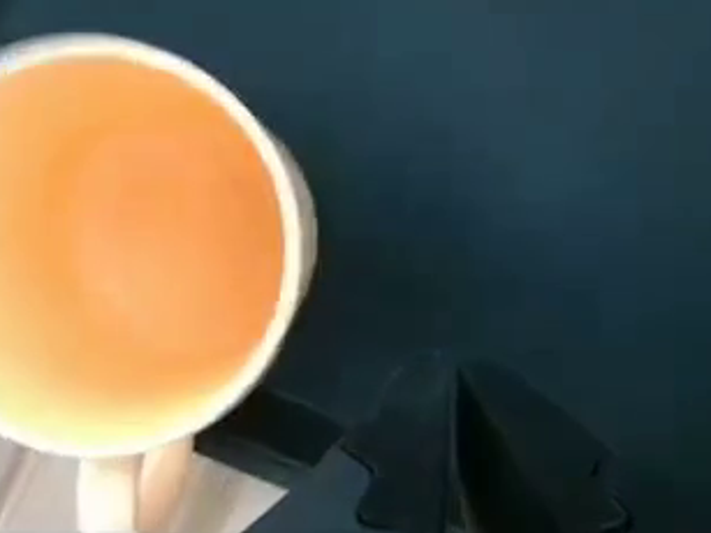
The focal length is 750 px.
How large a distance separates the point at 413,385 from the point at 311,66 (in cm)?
16.9

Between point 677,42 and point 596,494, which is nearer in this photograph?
point 596,494

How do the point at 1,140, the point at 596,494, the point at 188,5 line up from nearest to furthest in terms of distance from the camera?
the point at 596,494 < the point at 1,140 < the point at 188,5

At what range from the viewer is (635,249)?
0.248 meters

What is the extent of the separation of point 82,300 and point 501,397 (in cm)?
13.6

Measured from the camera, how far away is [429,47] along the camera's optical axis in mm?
241

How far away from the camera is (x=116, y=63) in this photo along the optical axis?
16.1cm

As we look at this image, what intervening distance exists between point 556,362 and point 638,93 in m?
0.093

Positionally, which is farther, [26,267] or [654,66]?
[654,66]

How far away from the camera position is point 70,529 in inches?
10.11

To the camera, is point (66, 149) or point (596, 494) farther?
point (66, 149)

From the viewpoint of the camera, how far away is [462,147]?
24.4 centimetres

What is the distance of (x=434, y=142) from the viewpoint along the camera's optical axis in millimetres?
244

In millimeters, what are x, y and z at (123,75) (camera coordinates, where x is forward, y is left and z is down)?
(166, 51, -42)

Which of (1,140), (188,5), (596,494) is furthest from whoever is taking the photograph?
(188,5)

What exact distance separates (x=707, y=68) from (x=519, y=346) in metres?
0.111

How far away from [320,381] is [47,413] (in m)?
0.100

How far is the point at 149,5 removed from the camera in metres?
0.239

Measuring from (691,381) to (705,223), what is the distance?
0.054 m

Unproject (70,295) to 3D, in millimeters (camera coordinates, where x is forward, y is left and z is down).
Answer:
(192, 72, 7)

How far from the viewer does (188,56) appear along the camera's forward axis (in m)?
0.240

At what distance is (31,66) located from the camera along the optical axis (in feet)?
0.516

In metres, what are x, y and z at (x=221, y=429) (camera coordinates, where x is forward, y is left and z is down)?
(0.237, 0.042, 0.051)
